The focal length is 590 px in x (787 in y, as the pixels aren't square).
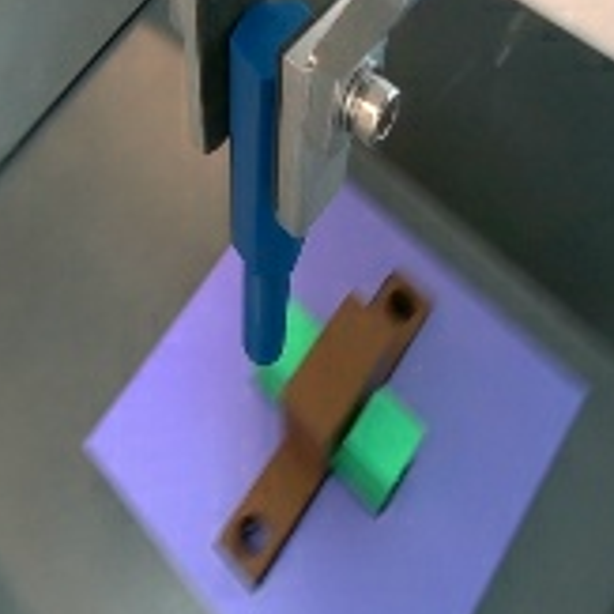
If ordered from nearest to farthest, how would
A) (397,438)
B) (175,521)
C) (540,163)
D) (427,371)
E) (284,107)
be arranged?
(284,107) < (397,438) < (175,521) < (427,371) < (540,163)

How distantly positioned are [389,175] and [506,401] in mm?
182

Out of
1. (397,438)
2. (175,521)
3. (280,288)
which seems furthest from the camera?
(175,521)

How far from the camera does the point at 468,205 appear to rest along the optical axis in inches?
18.77

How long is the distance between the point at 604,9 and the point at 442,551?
0.33m

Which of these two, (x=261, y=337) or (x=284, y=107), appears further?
(x=261, y=337)

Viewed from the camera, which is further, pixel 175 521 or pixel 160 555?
pixel 160 555

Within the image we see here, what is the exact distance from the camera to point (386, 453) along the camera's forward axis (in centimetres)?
32.5

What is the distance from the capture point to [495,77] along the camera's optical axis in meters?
0.42

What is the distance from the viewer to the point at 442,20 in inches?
16.45

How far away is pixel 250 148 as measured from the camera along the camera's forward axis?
0.13m

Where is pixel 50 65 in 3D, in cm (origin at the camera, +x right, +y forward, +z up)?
(-23.7, 51.4, 16.8)

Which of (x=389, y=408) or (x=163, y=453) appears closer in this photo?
(x=389, y=408)

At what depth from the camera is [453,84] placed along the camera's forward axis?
0.44 meters

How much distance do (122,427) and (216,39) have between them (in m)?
0.29

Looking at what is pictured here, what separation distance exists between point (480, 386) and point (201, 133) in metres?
0.30

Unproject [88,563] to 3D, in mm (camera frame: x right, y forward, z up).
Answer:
(-155, 404, -137)

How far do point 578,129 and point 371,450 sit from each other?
0.21m

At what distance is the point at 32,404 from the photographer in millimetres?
437

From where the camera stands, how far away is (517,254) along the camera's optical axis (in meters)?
0.47

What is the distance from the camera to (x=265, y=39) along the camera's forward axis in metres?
0.12

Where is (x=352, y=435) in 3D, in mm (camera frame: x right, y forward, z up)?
(24, 328, -52)

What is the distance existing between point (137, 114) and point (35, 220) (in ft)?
0.38
